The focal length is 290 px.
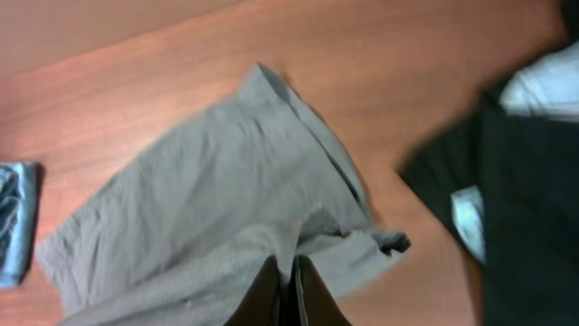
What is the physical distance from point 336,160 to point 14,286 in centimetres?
60.9

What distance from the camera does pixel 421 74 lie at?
0.375m

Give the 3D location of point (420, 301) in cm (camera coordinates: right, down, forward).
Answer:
(15.0, 15.6, 32.7)

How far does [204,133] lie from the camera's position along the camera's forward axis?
0.459 m

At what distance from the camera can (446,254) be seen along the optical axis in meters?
0.328

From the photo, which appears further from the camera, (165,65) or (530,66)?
(165,65)

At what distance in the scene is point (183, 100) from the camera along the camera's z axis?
0.485m

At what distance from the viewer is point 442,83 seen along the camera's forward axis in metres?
0.364

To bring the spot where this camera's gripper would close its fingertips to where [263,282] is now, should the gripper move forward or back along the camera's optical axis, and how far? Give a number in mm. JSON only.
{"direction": "back", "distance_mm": 24}

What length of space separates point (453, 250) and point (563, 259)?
91 millimetres

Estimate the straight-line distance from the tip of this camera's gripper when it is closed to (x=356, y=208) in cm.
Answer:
28.3

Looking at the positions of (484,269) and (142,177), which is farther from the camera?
(142,177)

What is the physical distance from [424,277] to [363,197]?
0.111 meters

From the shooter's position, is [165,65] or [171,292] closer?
[171,292]

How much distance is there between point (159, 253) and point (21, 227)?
295 mm

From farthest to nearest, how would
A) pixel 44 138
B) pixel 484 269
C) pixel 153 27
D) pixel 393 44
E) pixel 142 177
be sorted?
1. pixel 44 138
2. pixel 153 27
3. pixel 142 177
4. pixel 393 44
5. pixel 484 269

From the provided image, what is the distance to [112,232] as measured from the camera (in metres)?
0.477

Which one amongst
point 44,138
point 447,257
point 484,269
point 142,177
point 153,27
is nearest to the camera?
point 484,269

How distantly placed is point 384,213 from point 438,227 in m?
0.061

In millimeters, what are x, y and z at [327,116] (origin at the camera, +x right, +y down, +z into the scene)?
(57, -63, 402)

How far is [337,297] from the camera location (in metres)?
0.354

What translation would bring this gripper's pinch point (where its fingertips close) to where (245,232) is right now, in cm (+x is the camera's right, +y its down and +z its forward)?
(-5.5, 6.0, 30.1)

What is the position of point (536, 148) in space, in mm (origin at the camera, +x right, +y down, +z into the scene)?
(264, -14, 307)

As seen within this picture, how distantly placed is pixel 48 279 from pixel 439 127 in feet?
2.164

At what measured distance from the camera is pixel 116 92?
537 millimetres

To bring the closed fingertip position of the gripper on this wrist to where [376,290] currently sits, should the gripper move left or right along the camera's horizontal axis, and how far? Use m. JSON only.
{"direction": "right", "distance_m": 0.106}

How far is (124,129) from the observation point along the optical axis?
513mm
